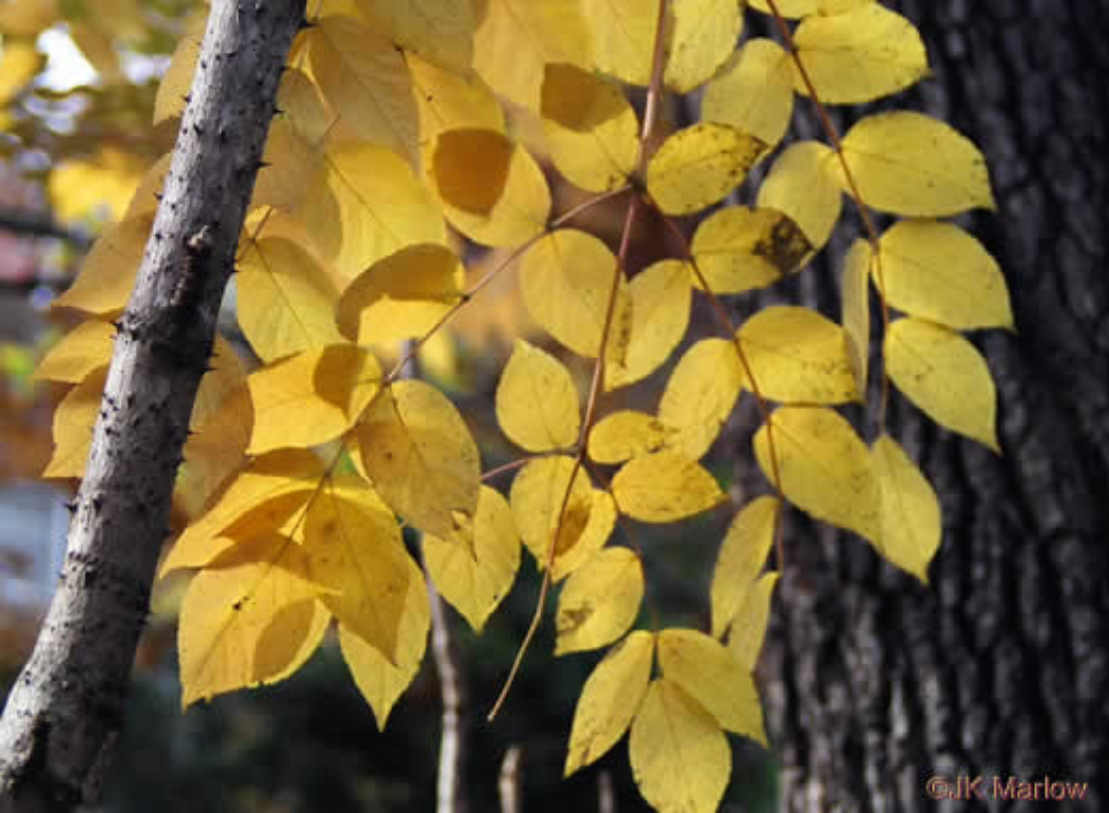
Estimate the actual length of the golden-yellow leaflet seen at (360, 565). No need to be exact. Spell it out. Seventy-two millimetres.
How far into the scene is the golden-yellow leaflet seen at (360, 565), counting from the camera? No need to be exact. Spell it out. Six hundred four millimetres.
